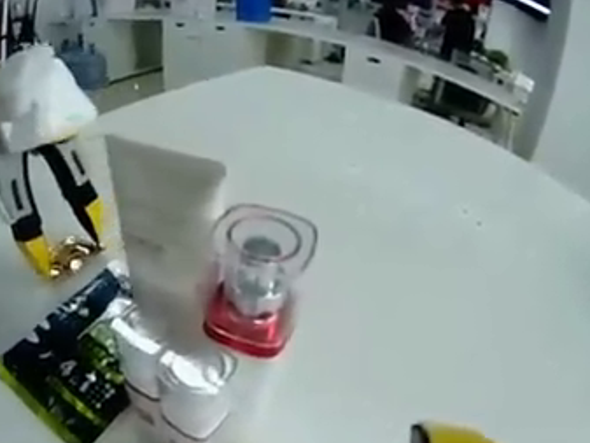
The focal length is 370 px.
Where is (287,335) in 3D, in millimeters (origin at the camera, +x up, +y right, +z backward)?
(-48, -2, -153)

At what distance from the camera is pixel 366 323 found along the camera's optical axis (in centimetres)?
32.7

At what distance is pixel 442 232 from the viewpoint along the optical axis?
0.49 m

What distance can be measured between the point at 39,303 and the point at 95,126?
44.0 centimetres

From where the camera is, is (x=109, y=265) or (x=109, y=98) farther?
(x=109, y=98)

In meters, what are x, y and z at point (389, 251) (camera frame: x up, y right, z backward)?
(-0.032, 0.112, -0.424)

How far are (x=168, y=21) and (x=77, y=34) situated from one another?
1.27 meters

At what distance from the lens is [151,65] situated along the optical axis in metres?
3.37

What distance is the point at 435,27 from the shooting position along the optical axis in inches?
145.06

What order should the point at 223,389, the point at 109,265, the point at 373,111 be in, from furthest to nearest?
the point at 373,111 → the point at 109,265 → the point at 223,389

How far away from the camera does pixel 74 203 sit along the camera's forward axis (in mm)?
309

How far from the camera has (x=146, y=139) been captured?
571mm

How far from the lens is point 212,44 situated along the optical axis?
252.9cm

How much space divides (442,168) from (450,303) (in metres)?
0.38

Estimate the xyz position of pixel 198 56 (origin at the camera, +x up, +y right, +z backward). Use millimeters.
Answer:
(1303, -674, -2614)

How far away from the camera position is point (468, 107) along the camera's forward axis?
273.8 centimetres

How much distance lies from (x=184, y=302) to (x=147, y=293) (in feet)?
0.07

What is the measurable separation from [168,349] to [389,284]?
0.927ft

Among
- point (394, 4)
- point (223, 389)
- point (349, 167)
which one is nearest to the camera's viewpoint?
point (223, 389)

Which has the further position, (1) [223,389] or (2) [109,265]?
(2) [109,265]

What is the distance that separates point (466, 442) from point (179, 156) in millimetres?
135

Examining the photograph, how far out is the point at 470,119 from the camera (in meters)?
2.71

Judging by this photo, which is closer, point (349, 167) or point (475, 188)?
point (349, 167)
